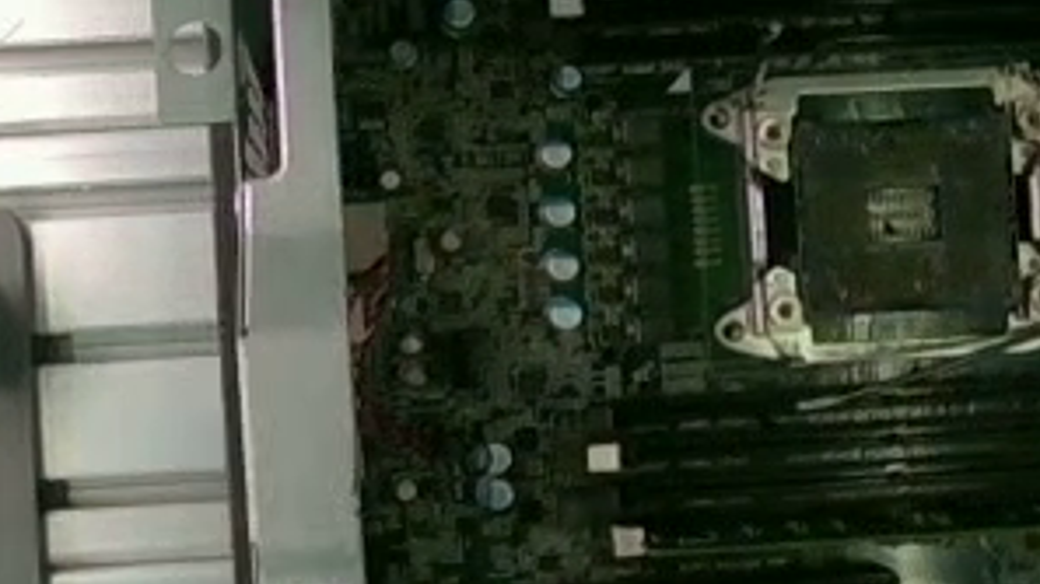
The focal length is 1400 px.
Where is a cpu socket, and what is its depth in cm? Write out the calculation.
Pixel: (908, 197)
Opposite edges: (896, 76), (910, 348)
Size in the image = sqrt((910 - 896)^2 + (348 - 76)^2) = 272 px
Real size: about 7.1 cm
Depth = focal length * real size / size in the image = 1400 * 7.1 / 272 = 36.5 cm
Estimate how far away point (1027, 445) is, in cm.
36.1
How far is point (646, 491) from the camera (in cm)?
35.7
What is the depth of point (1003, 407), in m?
0.36
